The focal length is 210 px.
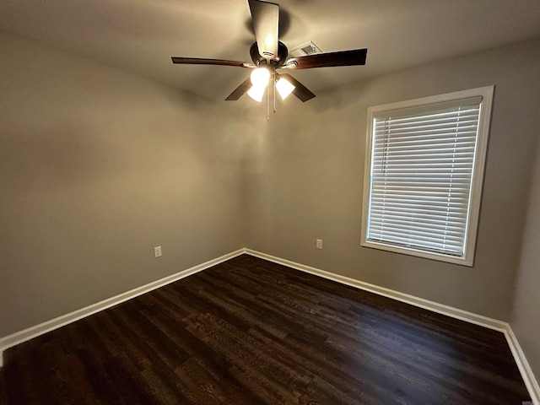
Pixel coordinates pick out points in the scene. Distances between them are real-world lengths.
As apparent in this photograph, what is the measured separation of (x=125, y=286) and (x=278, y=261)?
1.92m

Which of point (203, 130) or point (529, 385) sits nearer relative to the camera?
point (529, 385)

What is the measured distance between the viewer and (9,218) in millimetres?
1625

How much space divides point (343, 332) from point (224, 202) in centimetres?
223

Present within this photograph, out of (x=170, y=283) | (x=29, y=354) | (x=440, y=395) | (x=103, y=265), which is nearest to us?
(x=440, y=395)

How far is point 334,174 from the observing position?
2570 mm

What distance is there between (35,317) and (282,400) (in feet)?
6.87

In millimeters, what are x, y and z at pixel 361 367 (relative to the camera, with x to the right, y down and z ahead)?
(639, 1151, 1492)

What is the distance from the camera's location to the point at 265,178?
322 cm

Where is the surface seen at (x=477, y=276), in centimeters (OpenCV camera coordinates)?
(183, 65, 188)

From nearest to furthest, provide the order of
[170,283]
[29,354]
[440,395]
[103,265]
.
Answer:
[440,395], [29,354], [103,265], [170,283]

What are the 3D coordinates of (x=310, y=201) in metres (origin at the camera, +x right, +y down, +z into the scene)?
(0.53, -0.02, 2.81)

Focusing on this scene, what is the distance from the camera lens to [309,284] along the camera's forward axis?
260 centimetres

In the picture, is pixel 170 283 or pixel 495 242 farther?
pixel 170 283

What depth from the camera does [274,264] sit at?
3.19 m

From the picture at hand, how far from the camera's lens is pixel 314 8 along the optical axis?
1337 millimetres

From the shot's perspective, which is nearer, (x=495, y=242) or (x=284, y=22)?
(x=284, y=22)

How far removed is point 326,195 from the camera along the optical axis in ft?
8.72

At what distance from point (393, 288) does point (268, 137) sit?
2424 mm

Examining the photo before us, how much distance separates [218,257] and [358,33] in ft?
9.90

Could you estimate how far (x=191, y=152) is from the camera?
275 cm

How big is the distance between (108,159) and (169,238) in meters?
1.07

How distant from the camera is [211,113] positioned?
292 cm
